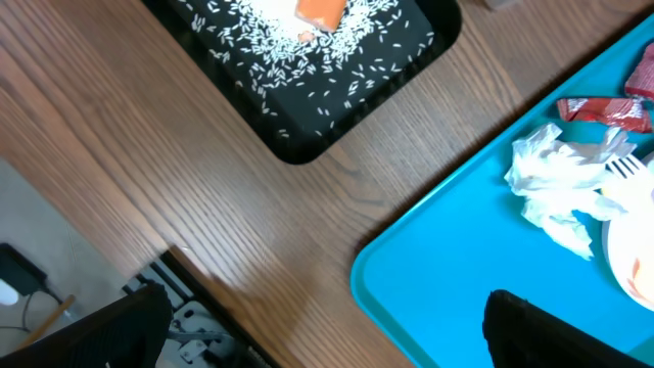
Say the move that gets the fingers lined up with the small red wrapper seen at (620, 112). [mm] Digits only. Use signs: + is right and up.
+259, +1
Hey, is the black tray seen at (298, 149) within 540 millimeters of your fingertips right now? (Y/N)
Y.
how much further forward from the gripper tips to the small red wrapper seen at (620, 112)
[mm] Digits only.
219
